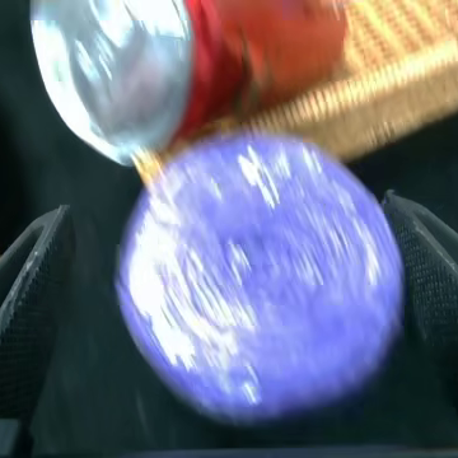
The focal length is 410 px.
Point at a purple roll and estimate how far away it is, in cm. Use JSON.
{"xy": [258, 284], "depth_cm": 8.7}
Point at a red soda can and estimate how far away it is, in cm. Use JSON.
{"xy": [157, 65], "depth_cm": 10.0}
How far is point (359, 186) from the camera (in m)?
0.09
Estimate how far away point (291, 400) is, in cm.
8.0
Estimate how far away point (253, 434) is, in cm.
17.6
